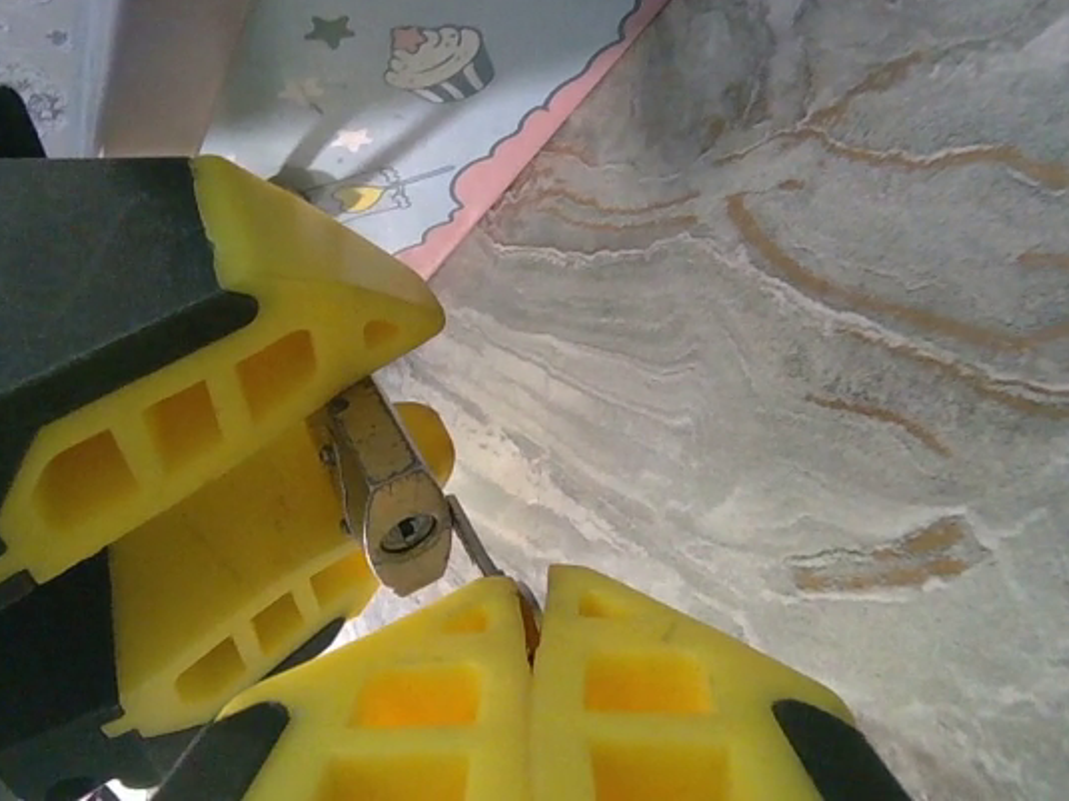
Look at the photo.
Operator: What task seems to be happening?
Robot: Two grippers manipulating a small item together
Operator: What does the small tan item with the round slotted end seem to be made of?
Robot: Worn metal, possibly brass
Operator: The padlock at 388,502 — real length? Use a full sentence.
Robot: The maximum extent of the padlock at 388,502 is roughly 2.6 cm.
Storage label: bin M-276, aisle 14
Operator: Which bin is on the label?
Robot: The label says bin M-276.
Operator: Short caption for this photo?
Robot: Yellow grippers handling a small metal object
